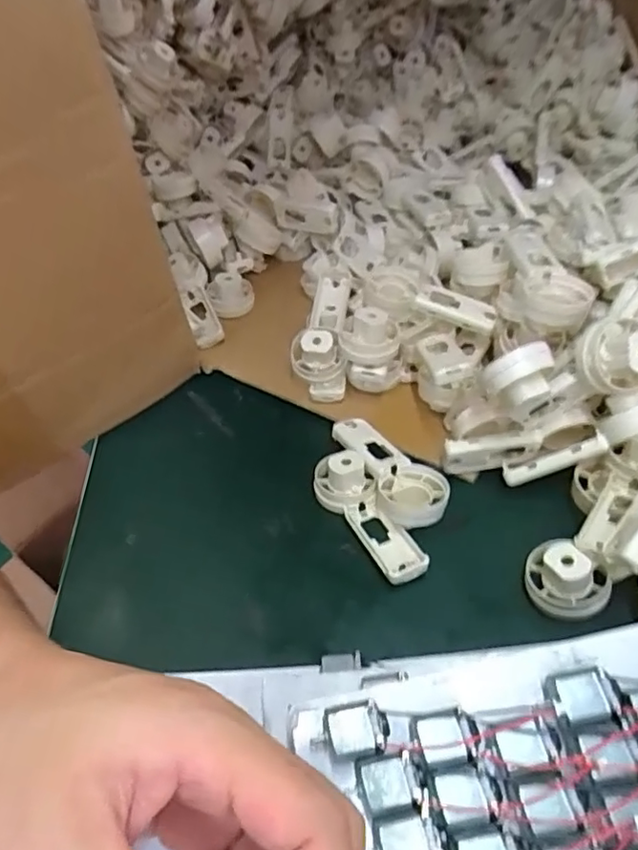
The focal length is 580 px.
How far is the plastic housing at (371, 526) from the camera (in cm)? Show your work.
Opposite edges: (325, 457), (409, 582)
Real size ≈ 8.8 cm
Apparent size = √((409 - 325)² + (582 - 457)²) = 151 px
Distance = focal length · real size / apparent size = 580 · 8.8 / 151 = 33.8 cm
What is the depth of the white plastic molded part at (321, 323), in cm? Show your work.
Opposite edges: (326, 276), (313, 383)
Real size ≈ 7.9 cm
Apparent size = √((326 - 313)² + (383 - 276)²) = 108 px
Distance = focal length · real size / apparent size = 580 · 7.9 / 108 = 42.4 cm
